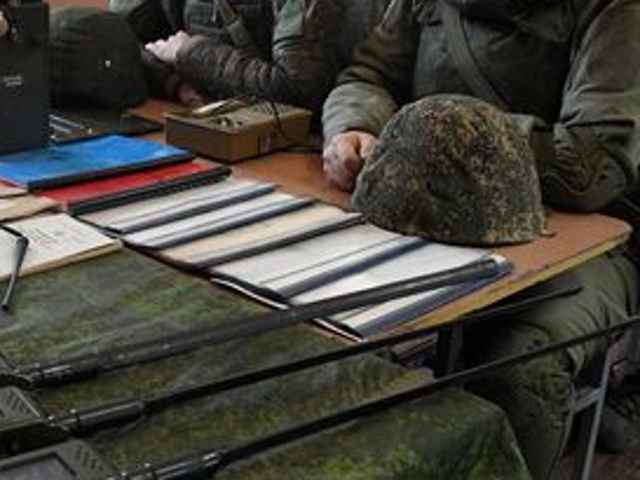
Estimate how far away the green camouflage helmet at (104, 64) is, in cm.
205.3
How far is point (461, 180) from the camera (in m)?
1.463
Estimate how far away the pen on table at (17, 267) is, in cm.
126.4
